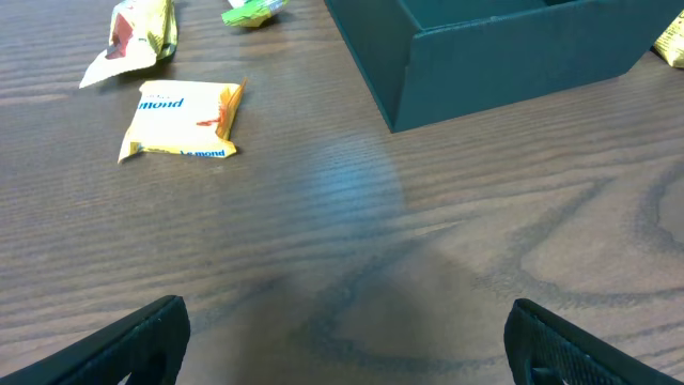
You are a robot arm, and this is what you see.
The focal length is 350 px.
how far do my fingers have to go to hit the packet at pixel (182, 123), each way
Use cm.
10.0 centimeters left, 1.6 centimeters up and 14.1 centimeters forward, relative to the hand.
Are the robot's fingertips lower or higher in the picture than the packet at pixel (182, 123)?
In the picture, the robot's fingertips appear lower than the packet at pixel (182, 123).
